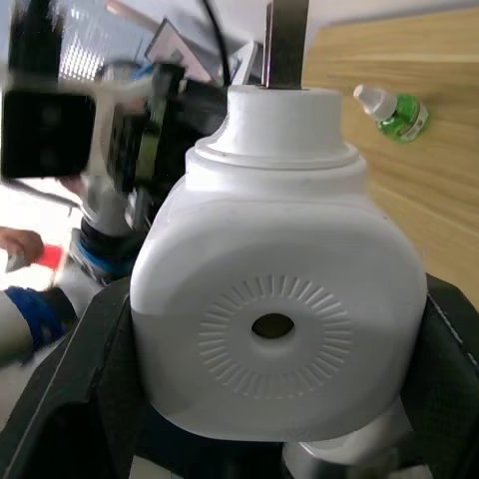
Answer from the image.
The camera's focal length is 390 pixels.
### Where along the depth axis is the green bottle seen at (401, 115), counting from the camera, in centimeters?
37.0 centimeters

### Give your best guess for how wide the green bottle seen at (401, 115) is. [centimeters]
3.6 centimeters

